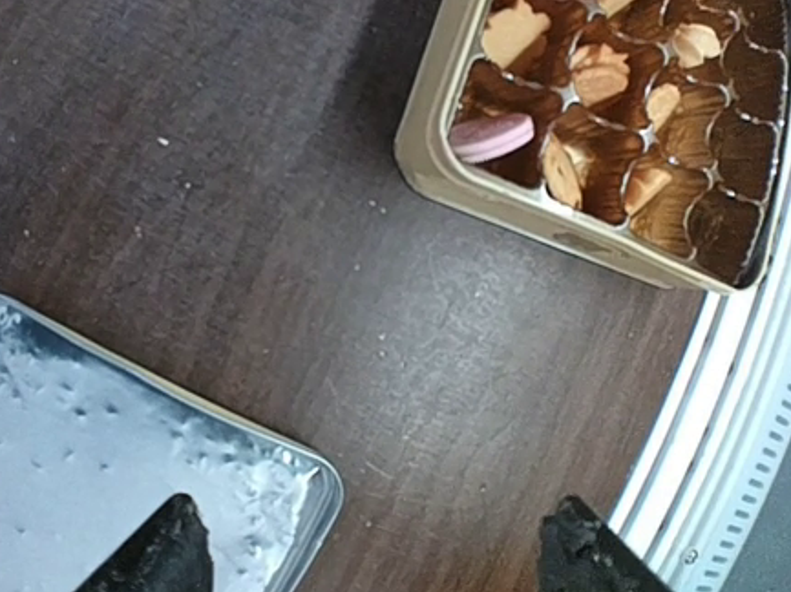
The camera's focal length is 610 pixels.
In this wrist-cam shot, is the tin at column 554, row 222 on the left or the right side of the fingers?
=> It's right for the tin at column 554, row 222.
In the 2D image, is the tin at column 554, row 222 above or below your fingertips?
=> The tin at column 554, row 222 appears above the fingertips in the 2D image.
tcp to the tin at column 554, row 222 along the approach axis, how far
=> Approx. 0.154 m.
